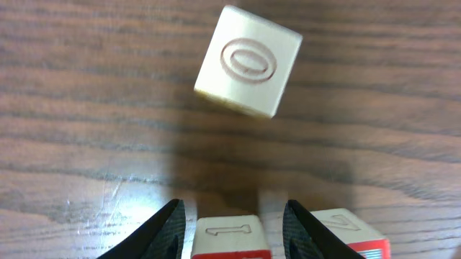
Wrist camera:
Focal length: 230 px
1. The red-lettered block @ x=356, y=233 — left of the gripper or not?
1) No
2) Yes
1
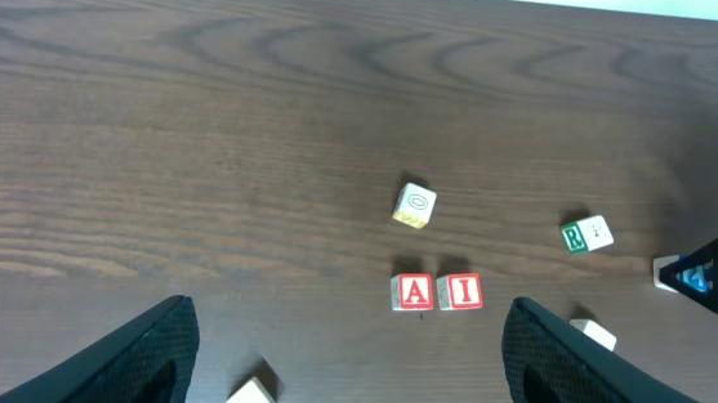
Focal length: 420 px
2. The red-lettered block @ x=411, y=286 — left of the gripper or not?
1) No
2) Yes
1
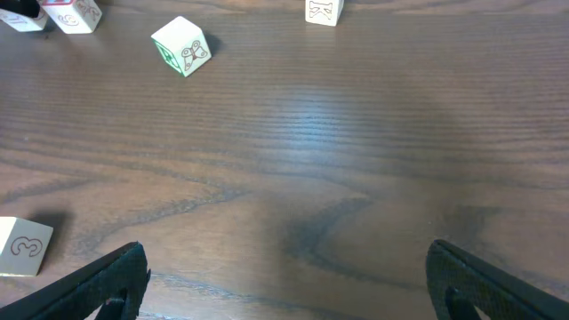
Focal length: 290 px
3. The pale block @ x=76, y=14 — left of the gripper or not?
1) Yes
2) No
1
